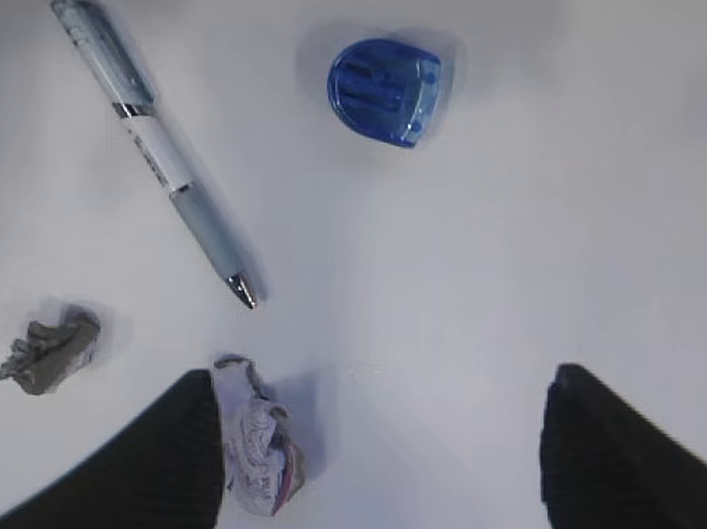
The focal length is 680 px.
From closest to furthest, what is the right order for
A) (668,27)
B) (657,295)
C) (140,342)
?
1. (668,27)
2. (657,295)
3. (140,342)

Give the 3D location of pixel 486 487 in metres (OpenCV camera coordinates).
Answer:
(0.058, 0.097, 0.299)

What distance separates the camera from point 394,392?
294 mm

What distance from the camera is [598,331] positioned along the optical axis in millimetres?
281

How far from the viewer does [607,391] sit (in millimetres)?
105

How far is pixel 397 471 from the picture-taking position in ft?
0.988

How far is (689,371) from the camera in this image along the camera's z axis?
0.281 m

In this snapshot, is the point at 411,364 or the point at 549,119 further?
the point at 411,364

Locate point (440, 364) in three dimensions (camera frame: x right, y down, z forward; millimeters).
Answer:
(37, 42, 290)

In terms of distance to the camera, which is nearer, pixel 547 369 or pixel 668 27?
pixel 668 27

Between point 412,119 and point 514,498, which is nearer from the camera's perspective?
point 412,119

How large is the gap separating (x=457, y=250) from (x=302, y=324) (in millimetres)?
72

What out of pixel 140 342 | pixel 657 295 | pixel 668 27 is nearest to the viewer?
pixel 668 27

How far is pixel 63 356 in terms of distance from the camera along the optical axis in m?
0.280

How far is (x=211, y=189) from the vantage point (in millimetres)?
282

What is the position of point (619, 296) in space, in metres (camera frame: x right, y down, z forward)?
(0.109, 0.013, 0.278)

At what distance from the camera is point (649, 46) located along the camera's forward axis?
0.256m

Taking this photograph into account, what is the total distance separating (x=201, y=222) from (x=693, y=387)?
0.213 m

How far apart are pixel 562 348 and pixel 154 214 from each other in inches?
7.00

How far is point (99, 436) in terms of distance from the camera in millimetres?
309

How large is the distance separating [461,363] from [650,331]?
0.257 feet

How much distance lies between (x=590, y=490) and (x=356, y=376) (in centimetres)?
20.0

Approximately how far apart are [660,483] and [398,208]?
204 millimetres
